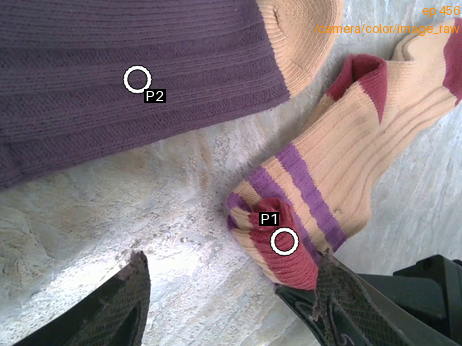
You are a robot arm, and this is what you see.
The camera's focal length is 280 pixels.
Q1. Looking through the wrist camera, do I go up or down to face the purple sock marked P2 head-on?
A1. up

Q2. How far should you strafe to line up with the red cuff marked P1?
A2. right by 2.4 centimeters

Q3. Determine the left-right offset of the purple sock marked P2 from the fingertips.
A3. left by 3.4 centimeters

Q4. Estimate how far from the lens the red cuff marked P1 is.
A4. 13.2 centimeters

